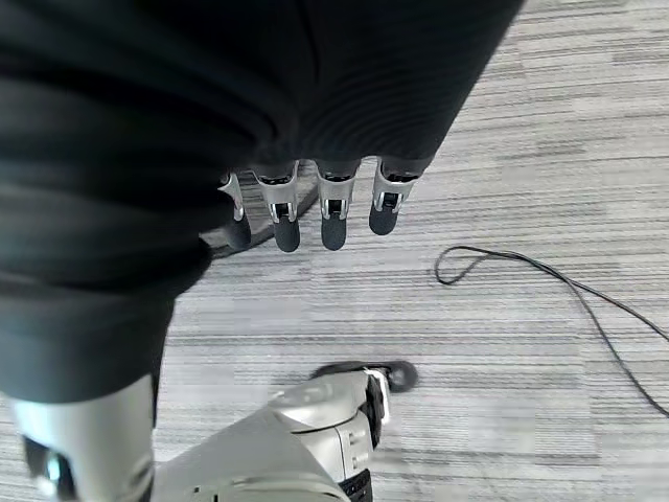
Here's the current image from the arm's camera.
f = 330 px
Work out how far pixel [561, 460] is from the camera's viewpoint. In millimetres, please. approx. 528 millimetres
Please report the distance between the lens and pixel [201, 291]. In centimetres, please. approx. 66 centimetres
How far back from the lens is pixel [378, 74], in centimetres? approx. 7 centimetres
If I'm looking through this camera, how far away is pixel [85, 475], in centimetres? approx. 8 centimetres
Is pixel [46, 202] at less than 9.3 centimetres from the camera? yes
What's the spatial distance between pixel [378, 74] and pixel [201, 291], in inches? approx. 26 inches
